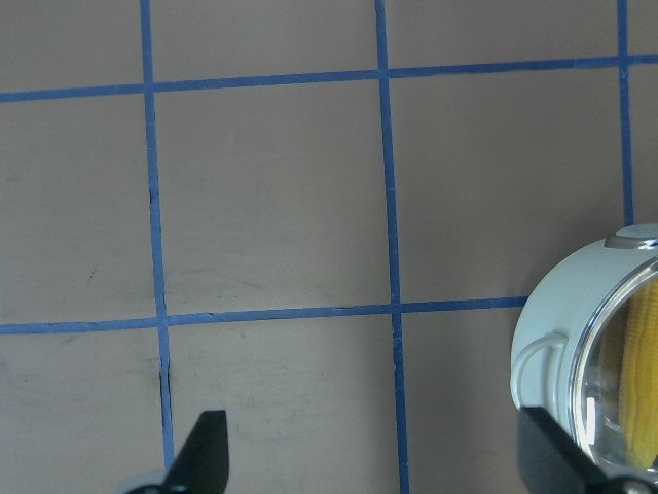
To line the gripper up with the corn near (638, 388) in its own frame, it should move 25.4 cm to the right and 9.0 cm down.
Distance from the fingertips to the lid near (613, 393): 37.5 cm.
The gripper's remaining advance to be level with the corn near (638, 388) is 24.2 cm.
